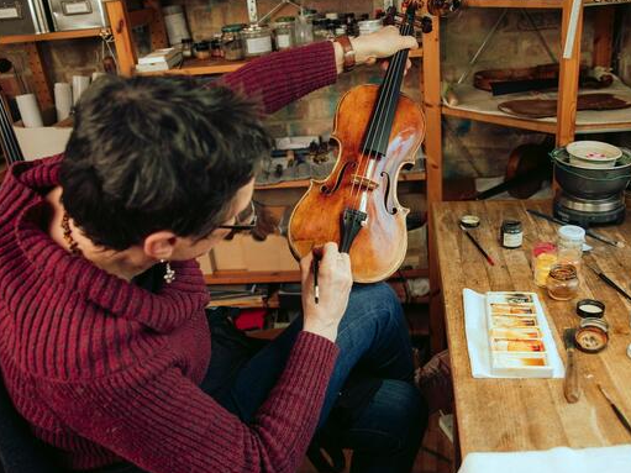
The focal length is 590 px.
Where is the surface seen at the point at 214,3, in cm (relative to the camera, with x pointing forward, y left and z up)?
(240, 41, 95)

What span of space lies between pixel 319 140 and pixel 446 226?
1019 millimetres

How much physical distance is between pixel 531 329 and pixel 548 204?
661mm

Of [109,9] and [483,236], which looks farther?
[109,9]

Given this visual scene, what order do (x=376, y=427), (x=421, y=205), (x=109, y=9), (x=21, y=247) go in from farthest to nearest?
(x=421, y=205)
(x=109, y=9)
(x=376, y=427)
(x=21, y=247)

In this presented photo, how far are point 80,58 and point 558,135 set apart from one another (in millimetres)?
1976

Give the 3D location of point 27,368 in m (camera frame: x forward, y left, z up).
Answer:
(0.85, 0.40, -0.19)

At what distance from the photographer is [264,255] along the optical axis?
238 centimetres

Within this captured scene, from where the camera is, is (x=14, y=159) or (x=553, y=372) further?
(x=14, y=159)

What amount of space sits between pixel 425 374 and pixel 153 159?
1217mm

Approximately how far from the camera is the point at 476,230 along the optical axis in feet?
5.05

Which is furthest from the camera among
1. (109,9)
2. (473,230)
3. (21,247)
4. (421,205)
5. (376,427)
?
(421,205)

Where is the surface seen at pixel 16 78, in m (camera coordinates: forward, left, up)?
(2.59, 1.28, 0.68)

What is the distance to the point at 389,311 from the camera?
141 cm

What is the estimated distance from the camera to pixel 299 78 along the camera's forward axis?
151 cm

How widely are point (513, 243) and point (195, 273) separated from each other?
2.54 ft

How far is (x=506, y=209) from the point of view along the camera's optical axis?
165 cm

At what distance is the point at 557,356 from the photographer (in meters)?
1.04

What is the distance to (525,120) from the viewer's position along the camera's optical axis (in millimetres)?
1749

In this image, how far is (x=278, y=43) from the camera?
2173 mm

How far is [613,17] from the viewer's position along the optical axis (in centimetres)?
211

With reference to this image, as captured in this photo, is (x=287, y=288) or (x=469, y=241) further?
(x=287, y=288)

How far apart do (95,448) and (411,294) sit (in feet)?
5.36
